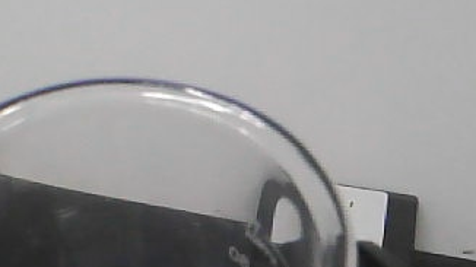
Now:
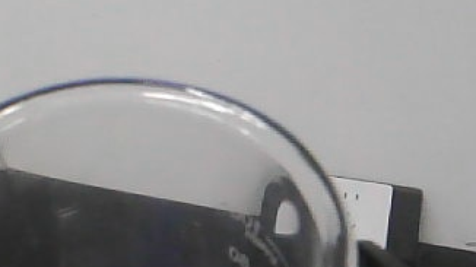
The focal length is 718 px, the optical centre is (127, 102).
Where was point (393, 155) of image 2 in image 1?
[389, 162]
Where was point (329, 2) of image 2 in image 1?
[324, 7]
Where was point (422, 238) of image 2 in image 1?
[418, 246]
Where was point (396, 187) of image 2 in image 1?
[392, 194]
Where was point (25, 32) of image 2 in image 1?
[16, 37]
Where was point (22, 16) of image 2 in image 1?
[13, 21]
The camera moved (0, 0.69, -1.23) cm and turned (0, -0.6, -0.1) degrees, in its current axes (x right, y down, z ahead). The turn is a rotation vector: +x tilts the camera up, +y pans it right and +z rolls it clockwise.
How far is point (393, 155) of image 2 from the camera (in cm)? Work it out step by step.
Match in image 1: (389, 162)
Lens distortion: small
With the camera's turn undone = (389, 162) rotated by (0, 0.6, 0.1) degrees = (397, 163)
Disparity in y = 163 - 155 = 8 px, too small to triangulate
Depth by eye: about 83.3 cm
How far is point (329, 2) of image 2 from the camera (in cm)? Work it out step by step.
Match in image 1: (324, 7)
Lens distortion: small
With the camera's turn undone = (324, 7) rotated by (0, 0.6, 0.1) degrees = (332, 7)
Disparity in y = 7 - 2 = 5 px, too small to triangulate
Depth by eye: about 80.4 cm
